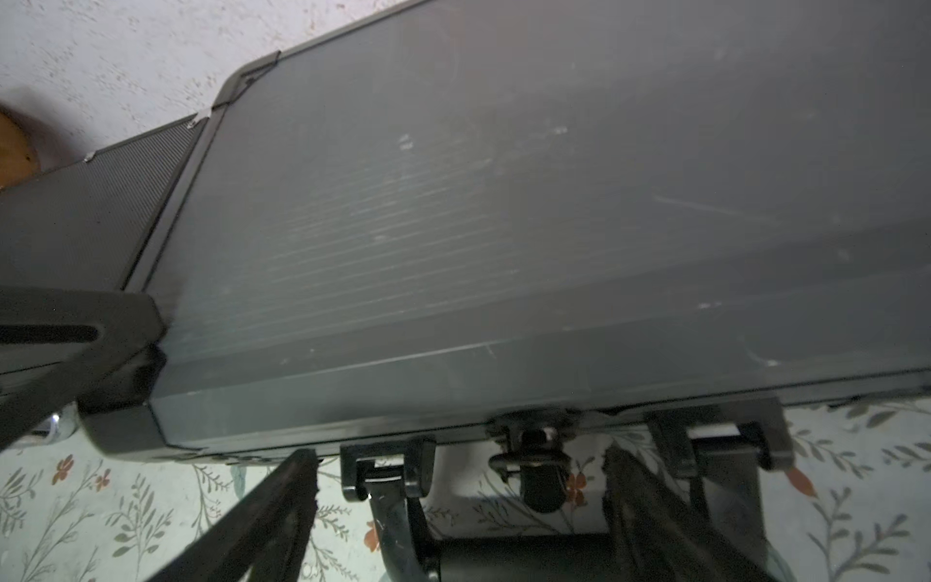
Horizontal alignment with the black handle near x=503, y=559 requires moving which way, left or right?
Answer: right
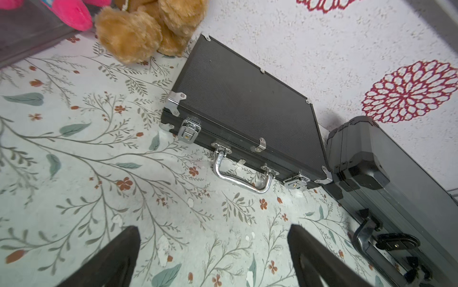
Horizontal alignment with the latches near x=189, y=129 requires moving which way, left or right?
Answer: left
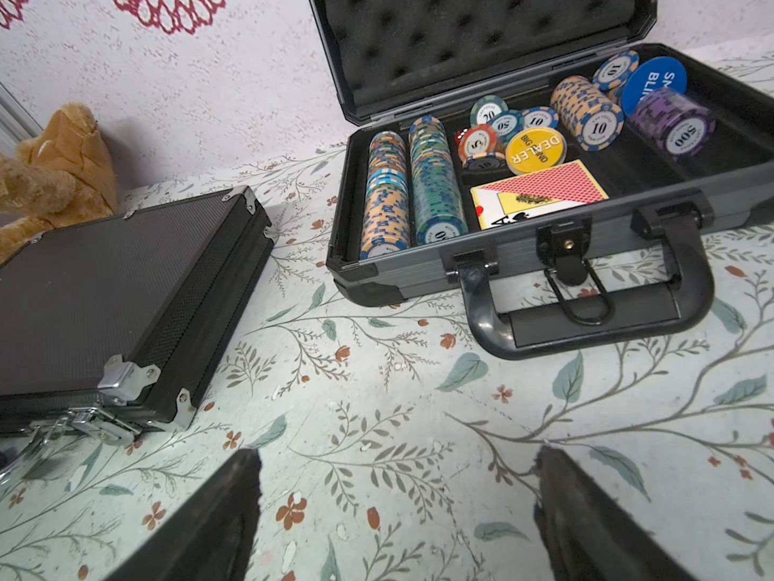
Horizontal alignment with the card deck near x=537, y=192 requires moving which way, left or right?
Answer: right
